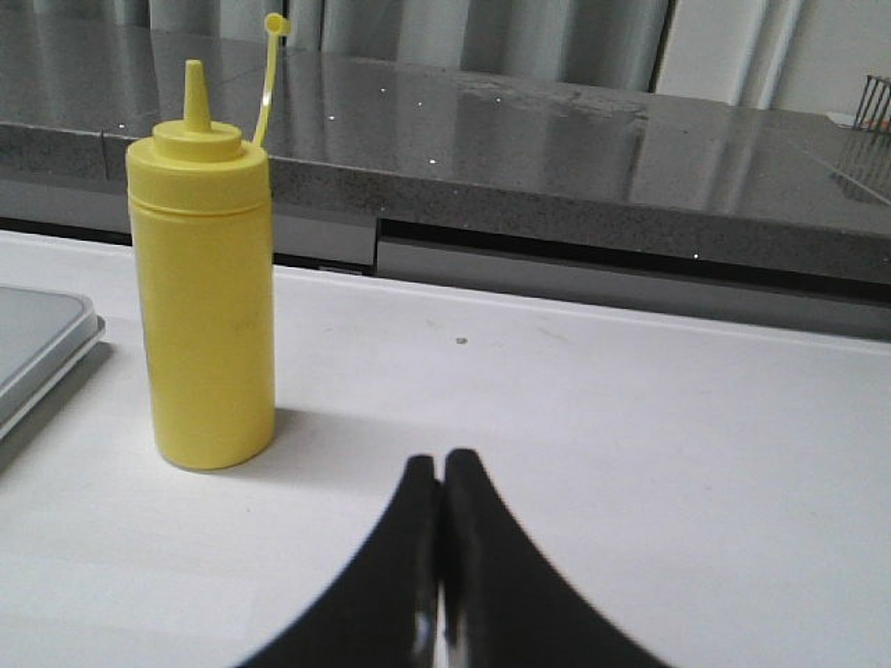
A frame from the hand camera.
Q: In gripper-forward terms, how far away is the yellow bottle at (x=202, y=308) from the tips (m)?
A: 0.197
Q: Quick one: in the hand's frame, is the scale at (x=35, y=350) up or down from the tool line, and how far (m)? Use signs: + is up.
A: -0.079
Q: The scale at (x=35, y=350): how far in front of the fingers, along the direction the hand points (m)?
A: 0.250
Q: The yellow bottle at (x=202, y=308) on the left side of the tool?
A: Yes.
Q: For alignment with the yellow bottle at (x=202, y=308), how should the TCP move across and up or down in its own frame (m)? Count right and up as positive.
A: (-0.114, -0.035)
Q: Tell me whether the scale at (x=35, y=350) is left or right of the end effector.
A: left
